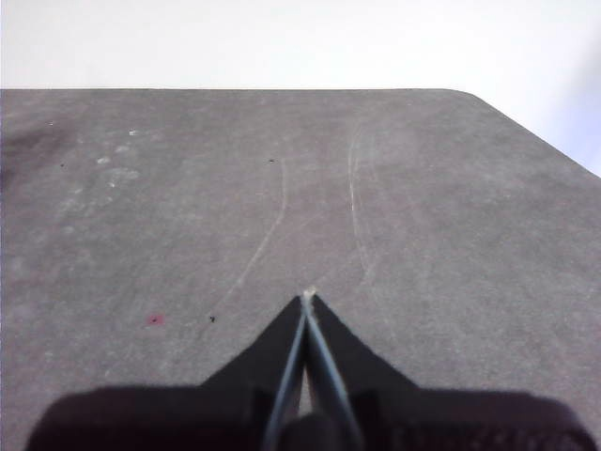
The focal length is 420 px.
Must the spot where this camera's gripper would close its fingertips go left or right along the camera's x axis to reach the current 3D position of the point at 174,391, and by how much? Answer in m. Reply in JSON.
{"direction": "left", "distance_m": 0.018}

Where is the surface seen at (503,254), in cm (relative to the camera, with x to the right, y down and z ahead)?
(16.7, 2.6, 36.3)

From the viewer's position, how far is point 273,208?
16.03 inches

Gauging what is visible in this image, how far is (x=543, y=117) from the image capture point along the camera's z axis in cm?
82.3

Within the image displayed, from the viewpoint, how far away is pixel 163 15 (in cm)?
64.1

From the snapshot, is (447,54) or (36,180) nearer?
(36,180)

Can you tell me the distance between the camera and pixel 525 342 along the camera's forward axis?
0.28 meters

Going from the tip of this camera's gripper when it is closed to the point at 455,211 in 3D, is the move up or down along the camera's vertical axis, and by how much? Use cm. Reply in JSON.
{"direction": "up", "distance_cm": 3.8}

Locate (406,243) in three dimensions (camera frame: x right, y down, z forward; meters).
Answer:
(0.086, 0.017, 0.370)

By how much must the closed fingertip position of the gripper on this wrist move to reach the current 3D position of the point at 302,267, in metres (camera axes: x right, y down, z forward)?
(-0.004, 0.008, 0.202)

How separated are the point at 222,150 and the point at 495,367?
377 mm

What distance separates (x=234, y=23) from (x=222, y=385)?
0.68 metres

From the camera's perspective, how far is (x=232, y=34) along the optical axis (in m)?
0.67

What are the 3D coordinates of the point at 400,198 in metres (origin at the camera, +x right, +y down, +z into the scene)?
(0.095, -0.026, 0.435)

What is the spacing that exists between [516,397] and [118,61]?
748 millimetres

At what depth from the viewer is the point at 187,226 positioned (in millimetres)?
373

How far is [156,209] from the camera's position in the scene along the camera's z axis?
1.295 feet

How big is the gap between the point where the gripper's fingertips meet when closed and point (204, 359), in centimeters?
15.0

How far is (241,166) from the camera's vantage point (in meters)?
0.48

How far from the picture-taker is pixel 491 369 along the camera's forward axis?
263 mm

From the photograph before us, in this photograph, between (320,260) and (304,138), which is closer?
(320,260)

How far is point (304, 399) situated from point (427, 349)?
0.09m

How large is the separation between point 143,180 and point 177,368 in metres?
0.25

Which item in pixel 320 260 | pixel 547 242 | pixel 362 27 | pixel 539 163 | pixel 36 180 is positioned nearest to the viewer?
pixel 320 260

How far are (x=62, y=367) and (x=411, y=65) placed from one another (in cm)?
68.3

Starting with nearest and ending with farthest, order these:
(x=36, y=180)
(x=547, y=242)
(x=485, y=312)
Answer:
(x=485, y=312) → (x=547, y=242) → (x=36, y=180)
